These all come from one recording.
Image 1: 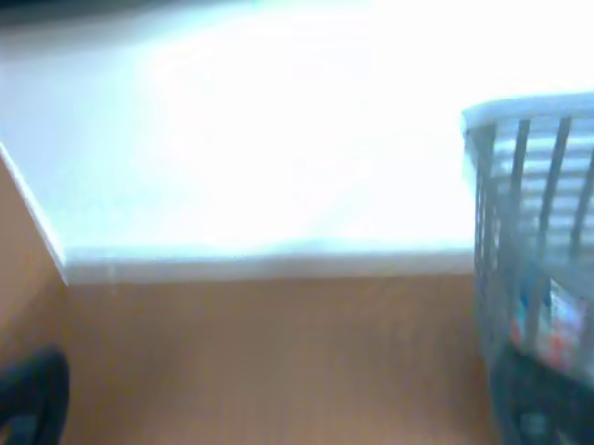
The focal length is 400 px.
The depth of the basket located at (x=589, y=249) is 455 mm.
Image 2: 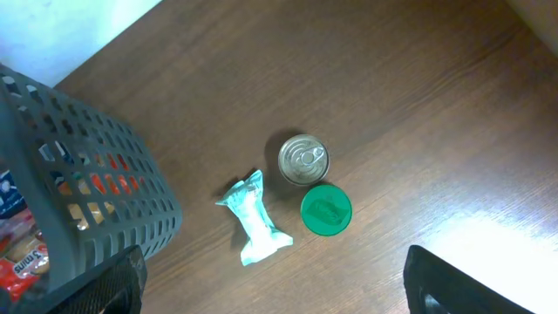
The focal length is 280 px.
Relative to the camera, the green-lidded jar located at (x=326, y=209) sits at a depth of 361 mm.
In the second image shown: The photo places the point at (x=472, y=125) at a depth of 420 mm.
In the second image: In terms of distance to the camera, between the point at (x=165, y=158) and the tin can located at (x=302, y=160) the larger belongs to the point at (x=165, y=158).
